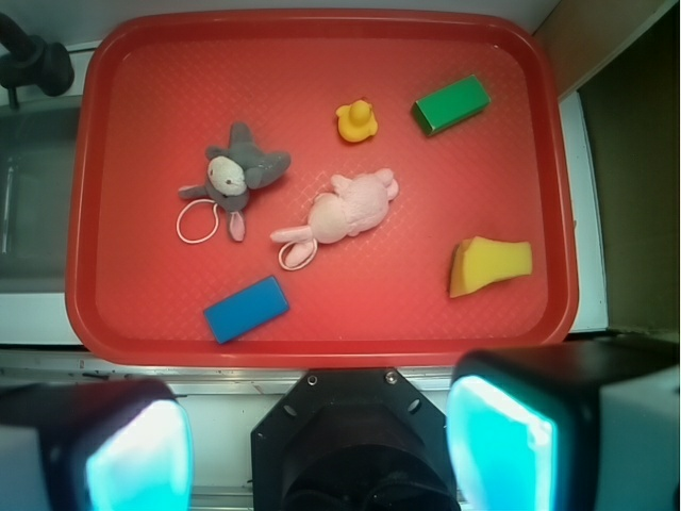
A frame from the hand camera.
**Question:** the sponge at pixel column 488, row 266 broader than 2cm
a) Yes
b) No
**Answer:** a) Yes

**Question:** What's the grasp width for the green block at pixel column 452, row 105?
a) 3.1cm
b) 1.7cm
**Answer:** a) 3.1cm

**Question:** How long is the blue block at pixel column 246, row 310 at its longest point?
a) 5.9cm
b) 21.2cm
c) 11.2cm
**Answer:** a) 5.9cm

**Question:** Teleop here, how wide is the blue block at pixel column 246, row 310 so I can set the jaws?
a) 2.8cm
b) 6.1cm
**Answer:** a) 2.8cm

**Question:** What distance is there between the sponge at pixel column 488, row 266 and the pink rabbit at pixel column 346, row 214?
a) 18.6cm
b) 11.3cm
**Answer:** b) 11.3cm

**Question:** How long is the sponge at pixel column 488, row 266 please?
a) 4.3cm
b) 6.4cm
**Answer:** b) 6.4cm

